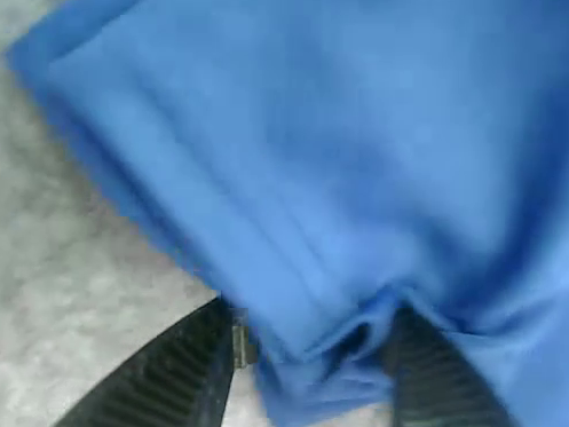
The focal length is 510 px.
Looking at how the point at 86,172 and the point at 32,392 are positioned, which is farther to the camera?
the point at 32,392

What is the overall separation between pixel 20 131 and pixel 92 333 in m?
0.050

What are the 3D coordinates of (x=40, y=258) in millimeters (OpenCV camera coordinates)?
(-54, 10, 116)

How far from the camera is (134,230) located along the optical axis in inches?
4.44

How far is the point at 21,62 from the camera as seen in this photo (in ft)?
0.318

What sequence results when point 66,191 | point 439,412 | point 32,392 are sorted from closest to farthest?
point 439,412
point 66,191
point 32,392

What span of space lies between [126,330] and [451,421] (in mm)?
76

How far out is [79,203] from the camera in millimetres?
111

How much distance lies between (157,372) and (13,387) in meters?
0.059

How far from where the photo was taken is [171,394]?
0.093 m

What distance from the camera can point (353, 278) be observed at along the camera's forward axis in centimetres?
11.8

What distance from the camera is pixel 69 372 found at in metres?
0.130

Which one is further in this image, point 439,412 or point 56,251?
point 56,251

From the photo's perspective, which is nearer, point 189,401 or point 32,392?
point 189,401

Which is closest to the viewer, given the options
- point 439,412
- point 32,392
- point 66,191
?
point 439,412

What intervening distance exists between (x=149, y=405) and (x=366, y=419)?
0.067 meters

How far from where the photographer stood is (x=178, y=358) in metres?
0.103

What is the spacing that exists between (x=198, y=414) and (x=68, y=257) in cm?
4.9

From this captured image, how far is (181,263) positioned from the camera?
0.114m

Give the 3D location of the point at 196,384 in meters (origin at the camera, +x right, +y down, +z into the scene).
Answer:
(-0.016, 0.032, 0.097)

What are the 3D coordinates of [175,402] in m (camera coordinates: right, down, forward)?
(-0.019, 0.033, 0.092)

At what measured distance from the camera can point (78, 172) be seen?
10.7 centimetres

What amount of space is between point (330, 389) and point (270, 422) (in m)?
0.026
